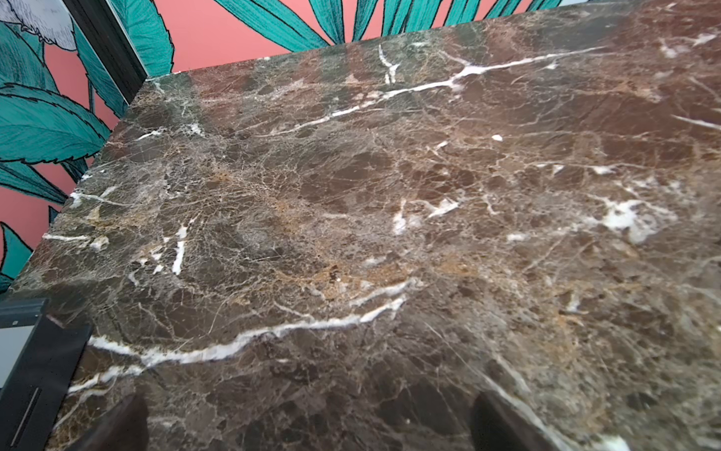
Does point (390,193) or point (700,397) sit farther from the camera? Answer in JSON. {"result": "point (390,193)"}
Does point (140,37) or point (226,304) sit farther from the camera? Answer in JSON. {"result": "point (140,37)"}
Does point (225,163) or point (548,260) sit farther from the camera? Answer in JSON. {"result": "point (225,163)"}
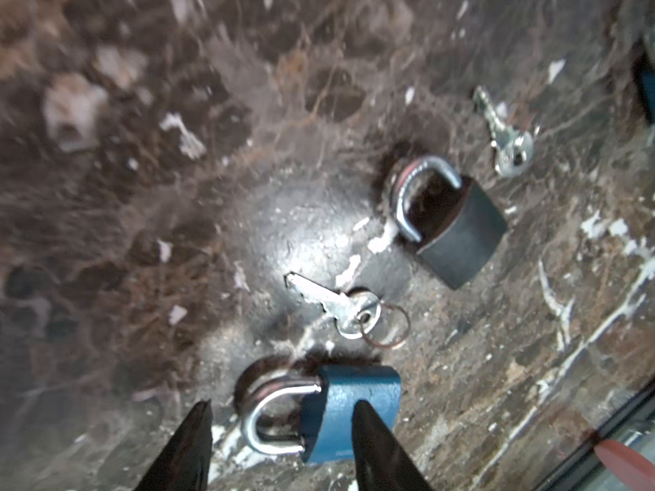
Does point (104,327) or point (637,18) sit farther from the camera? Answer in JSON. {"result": "point (637,18)"}
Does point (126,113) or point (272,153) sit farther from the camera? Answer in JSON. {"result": "point (272,153)"}
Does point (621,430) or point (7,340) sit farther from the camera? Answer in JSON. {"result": "point (621,430)"}
